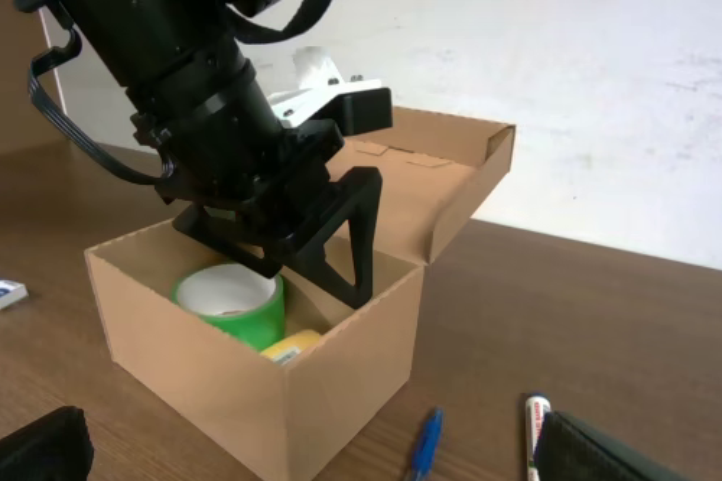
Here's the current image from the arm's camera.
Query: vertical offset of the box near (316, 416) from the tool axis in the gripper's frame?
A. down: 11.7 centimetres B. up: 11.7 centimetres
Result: A
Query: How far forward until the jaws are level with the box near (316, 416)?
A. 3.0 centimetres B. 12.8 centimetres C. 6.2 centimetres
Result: B
